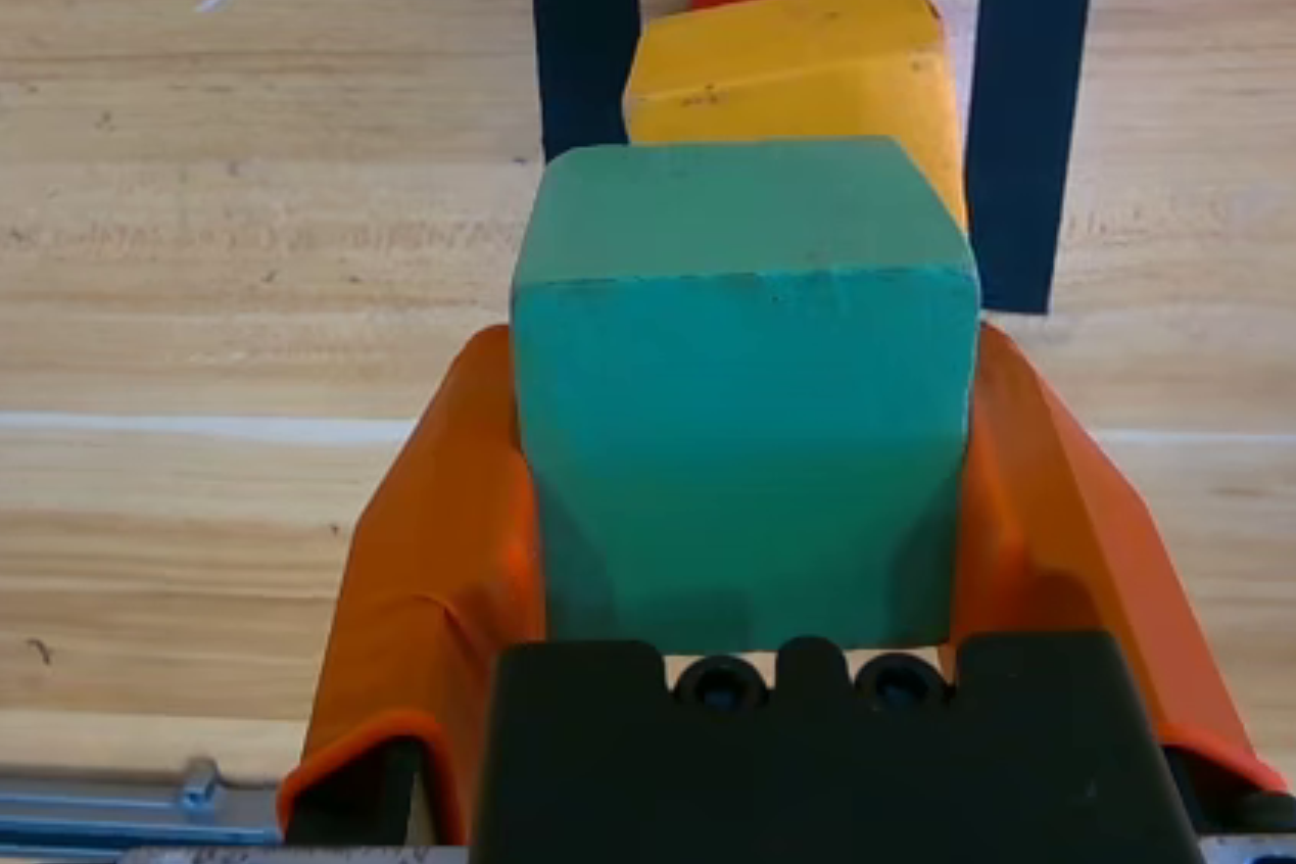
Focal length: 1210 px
Q1. With the gripper camera view in mind, would the small matte teal-green cube at (749, 320) be wider than 4 inches?
1) No
2) Yes
A1. 1

Q2. If the yellow cube at (844, 59) stays put, does the small matte teal-green cube at (749, 320) need a nudge closer to the camera or farther from the camera to meet it?
1) closer
2) farther
A2. 2

Q3. If someone slid the small matte teal-green cube at (749, 320) over to the yellow cube at (844, 59), would it travel up or down in the frame?
1) down
2) up
A3. 2

Q4. which direction does the yellow cube at (844, 59) have to move sideways to be centered in the pic?
1) right
2) left
A4. 2

